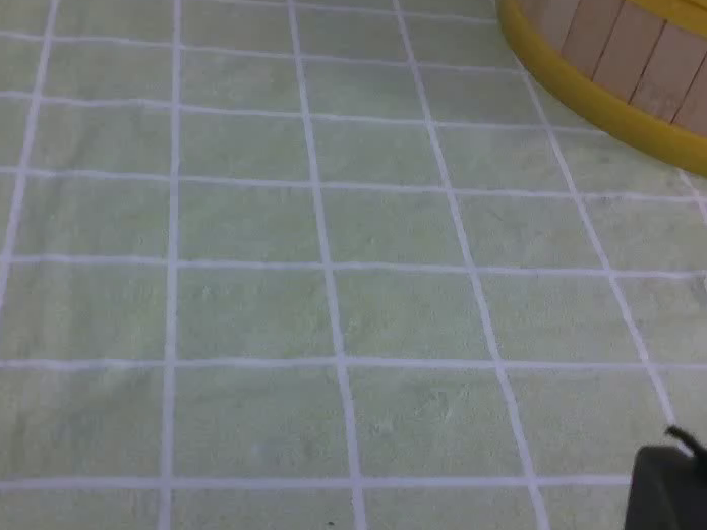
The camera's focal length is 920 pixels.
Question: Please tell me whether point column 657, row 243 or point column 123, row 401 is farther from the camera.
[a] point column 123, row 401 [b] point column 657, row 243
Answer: [b] point column 657, row 243

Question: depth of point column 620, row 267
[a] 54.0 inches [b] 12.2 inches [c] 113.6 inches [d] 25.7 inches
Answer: [b] 12.2 inches

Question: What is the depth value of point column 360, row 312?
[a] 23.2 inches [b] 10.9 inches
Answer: [b] 10.9 inches

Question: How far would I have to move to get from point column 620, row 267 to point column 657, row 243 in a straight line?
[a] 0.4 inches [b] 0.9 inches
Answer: [b] 0.9 inches

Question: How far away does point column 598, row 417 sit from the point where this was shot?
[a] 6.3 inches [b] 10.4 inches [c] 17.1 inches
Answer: [b] 10.4 inches

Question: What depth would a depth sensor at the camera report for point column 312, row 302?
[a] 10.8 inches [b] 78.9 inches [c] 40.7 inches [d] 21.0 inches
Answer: [a] 10.8 inches

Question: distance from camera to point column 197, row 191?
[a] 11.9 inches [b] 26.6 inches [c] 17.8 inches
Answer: [a] 11.9 inches

